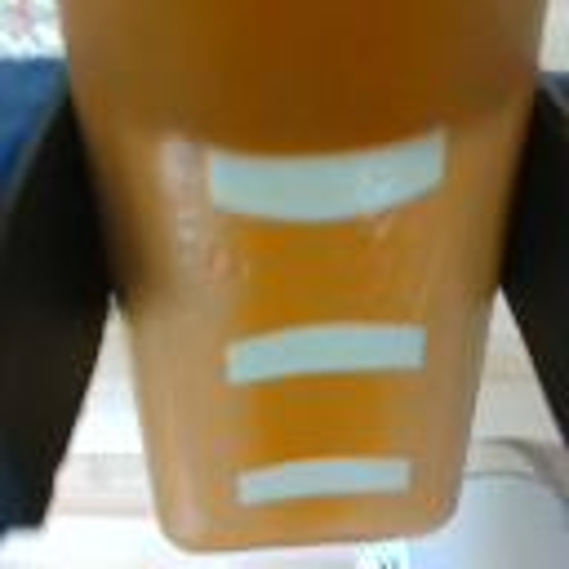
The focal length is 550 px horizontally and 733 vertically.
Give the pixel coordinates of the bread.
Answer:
[300,268]

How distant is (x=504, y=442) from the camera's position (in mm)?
420

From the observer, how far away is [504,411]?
412mm

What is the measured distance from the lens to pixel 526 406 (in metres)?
0.410
